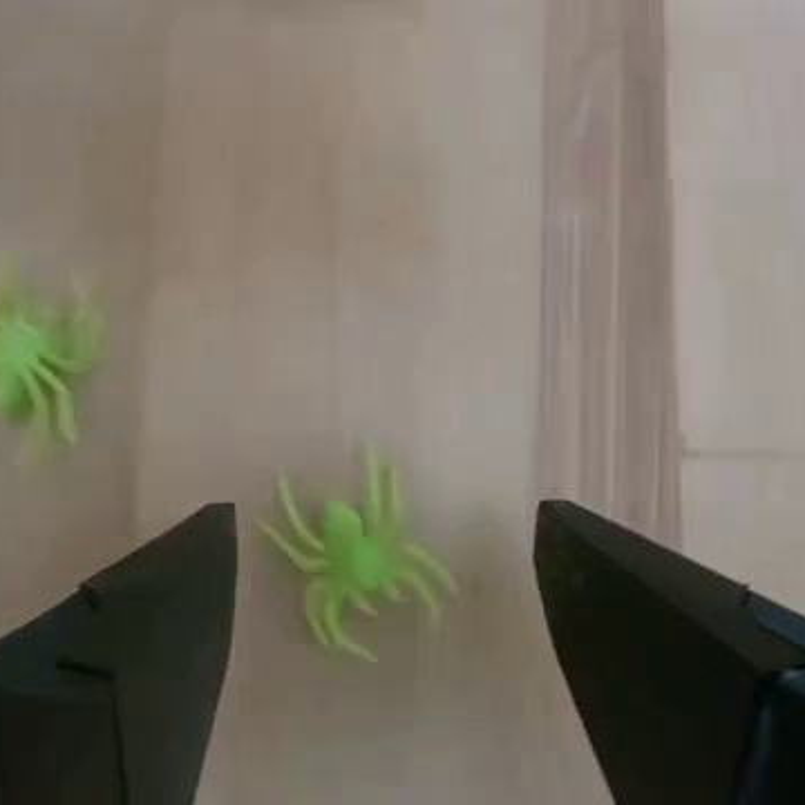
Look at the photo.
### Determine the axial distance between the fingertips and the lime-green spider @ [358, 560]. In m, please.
0.021 meters

